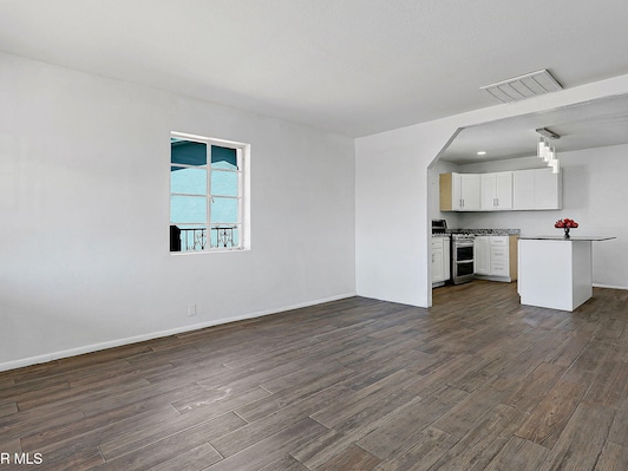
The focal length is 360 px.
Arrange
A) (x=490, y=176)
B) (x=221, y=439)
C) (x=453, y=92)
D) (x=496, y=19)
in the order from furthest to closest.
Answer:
(x=490, y=176) > (x=453, y=92) > (x=496, y=19) > (x=221, y=439)

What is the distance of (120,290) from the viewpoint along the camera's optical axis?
3.64m

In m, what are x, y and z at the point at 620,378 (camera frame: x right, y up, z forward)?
(2.29, -1.06, 2.55)

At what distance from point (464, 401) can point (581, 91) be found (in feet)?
10.8

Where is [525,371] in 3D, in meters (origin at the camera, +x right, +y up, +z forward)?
(1.68, -1.07, 2.74)

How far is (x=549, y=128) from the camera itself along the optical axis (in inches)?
199

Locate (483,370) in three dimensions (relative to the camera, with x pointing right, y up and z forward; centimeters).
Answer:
(136, -107, 279)

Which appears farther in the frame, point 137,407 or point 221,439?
point 137,407

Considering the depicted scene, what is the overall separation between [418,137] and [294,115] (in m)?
1.77

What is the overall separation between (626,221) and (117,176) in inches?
304

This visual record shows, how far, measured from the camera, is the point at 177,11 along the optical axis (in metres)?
2.43

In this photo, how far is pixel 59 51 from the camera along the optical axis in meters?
3.05

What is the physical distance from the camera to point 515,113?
13.1 feet

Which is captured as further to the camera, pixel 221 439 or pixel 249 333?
pixel 249 333

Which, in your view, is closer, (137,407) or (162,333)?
(137,407)

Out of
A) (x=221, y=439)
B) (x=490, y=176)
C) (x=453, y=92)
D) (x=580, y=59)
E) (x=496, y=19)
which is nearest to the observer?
(x=221, y=439)

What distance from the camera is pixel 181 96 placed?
401 cm

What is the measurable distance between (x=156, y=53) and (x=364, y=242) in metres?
3.80

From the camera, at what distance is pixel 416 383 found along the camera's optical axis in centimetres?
261

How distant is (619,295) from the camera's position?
17.9 ft

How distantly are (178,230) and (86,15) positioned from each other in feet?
7.16

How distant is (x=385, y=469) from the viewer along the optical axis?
1.70 m

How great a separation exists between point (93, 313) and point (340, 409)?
2.54 metres
